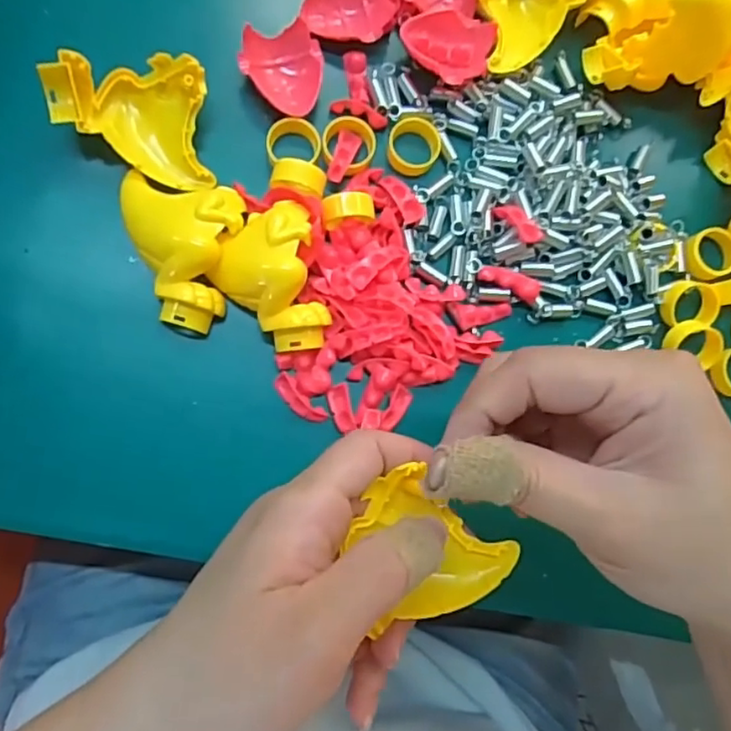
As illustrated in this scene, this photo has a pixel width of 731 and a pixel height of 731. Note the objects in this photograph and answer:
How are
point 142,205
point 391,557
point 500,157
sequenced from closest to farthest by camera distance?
point 391,557 < point 142,205 < point 500,157

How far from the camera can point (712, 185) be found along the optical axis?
1.109ft

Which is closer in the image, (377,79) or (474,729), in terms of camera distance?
(377,79)

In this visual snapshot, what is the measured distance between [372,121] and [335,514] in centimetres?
20.1

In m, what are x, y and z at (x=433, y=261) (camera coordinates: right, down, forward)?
(0.034, -0.052, 0.309)

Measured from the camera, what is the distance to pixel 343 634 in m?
0.172

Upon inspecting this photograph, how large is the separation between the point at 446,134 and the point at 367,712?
257mm

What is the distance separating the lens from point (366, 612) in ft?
0.585

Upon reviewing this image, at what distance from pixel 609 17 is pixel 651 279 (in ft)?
0.443

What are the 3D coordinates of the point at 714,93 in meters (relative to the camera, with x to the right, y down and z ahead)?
(0.181, -0.141, 0.322)

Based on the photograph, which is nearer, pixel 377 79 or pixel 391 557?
pixel 391 557

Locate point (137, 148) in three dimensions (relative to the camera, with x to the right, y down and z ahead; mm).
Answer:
(-106, -101, 288)

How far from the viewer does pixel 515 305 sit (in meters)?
0.313

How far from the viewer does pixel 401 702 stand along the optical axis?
36.3 cm

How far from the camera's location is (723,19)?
0.291 metres

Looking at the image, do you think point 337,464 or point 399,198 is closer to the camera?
point 337,464

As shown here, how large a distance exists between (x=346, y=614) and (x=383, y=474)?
0.060m

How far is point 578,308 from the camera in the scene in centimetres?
31.3

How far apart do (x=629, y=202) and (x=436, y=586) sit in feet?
0.709

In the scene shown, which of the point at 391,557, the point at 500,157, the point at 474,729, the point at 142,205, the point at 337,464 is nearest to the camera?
the point at 391,557

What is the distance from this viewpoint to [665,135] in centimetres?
33.8

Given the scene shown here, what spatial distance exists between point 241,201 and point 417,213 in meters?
0.084

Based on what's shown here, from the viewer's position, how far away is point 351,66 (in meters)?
0.313
